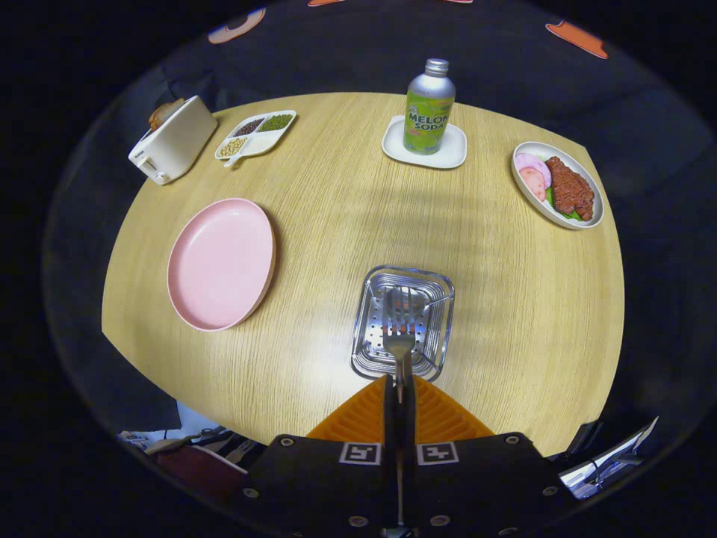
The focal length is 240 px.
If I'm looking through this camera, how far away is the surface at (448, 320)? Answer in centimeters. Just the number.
25.4
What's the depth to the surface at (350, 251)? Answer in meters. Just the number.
0.301
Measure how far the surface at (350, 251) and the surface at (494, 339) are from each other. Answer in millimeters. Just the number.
213
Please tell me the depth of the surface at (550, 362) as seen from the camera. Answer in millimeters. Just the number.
221
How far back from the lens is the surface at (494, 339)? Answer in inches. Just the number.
9.6
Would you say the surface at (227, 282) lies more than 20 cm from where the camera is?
Yes
